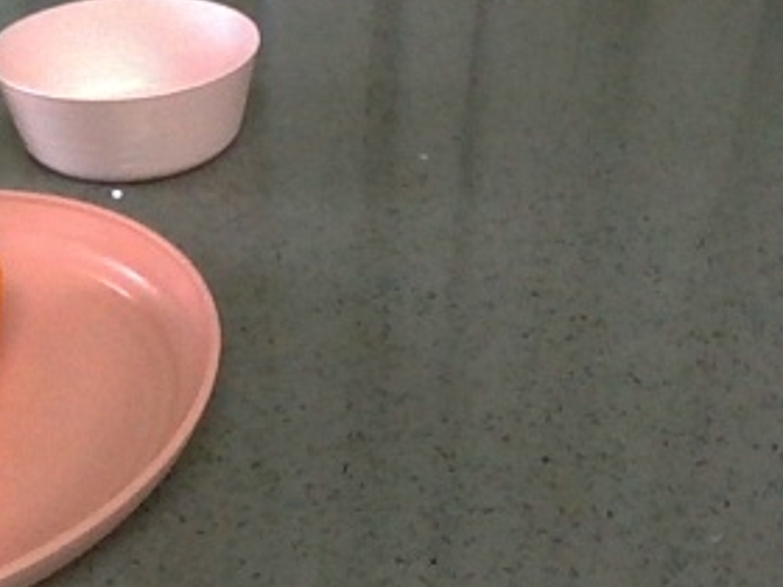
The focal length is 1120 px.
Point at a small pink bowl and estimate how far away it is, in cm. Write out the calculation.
Pixel: (99, 110)
Edges: (1, 88), (247, 88)
Apparent size = 247 - 1 = 246 px
Real size: about 10.4 cm
Distance = focal length * real size / apparent size = 1120 * 10.4 / 246 = 47.3 cm
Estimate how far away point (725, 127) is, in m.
0.527
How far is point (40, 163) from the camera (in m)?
0.502
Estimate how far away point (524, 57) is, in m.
0.605
